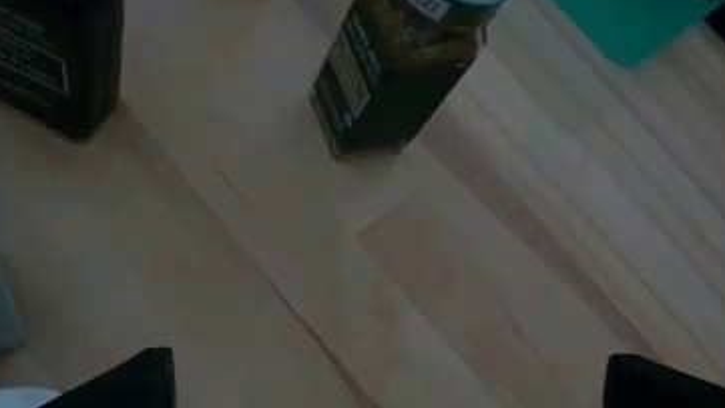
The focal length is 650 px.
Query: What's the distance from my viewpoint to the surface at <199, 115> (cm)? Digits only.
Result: 30.1
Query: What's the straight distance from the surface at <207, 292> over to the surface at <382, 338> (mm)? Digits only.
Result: 78
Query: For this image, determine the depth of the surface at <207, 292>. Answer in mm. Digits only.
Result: 264
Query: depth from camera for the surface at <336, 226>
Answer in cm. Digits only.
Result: 30.0
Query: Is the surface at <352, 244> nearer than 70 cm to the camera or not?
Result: yes
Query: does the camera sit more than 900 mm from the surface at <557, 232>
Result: no
